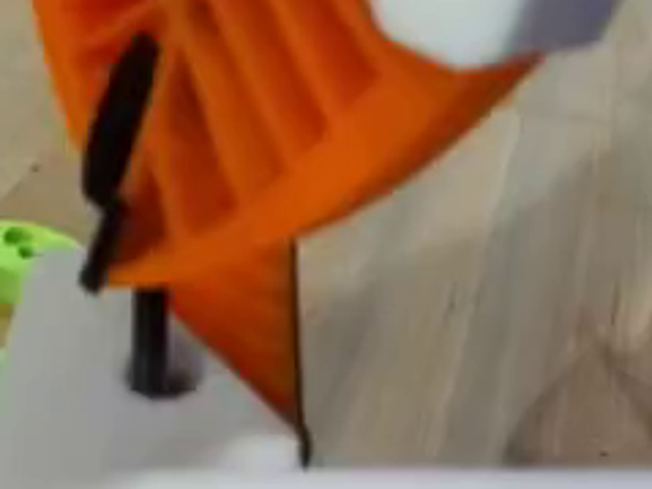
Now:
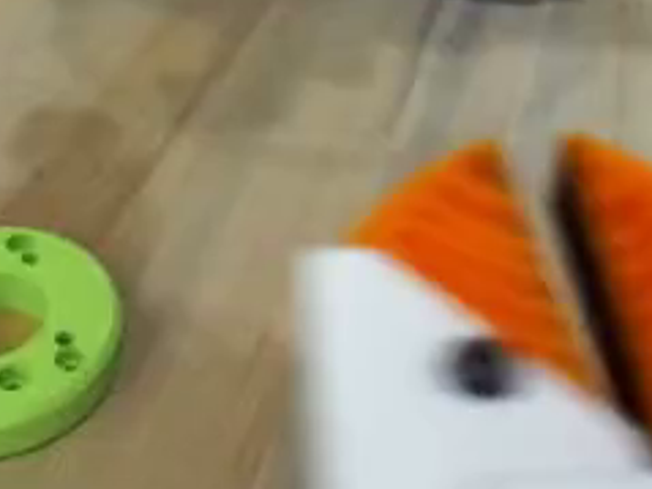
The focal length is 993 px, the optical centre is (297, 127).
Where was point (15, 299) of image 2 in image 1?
[11, 293]
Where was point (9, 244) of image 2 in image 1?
[6, 238]
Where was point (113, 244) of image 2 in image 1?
hidden
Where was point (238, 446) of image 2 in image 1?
hidden
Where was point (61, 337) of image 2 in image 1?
hidden
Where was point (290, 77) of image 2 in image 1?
hidden
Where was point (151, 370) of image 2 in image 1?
hidden
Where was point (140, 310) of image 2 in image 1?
hidden
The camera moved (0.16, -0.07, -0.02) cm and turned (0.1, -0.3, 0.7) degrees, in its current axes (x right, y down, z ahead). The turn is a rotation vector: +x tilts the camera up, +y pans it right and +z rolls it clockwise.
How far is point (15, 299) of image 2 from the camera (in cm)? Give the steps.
In image 1: (11, 293)
Lens distortion: small
With the camera's turn undone = (11, 293) rotated by (-0.1, 0.3, -0.7) degrees = (19, 298)
Shift in x = 19 - 15 = 4 px, too small to triangulate
Estimated depth ≈ 35.0 cm
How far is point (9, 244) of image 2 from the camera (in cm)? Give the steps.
In image 1: (6, 238)
Lens distortion: small
With the camera's turn undone = (6, 238) rotated by (-0.1, 0.3, -0.7) degrees = (13, 243)
Shift in x = 13 - 9 = 4 px, too small to triangulate
Estimated depth ≈ 36.1 cm
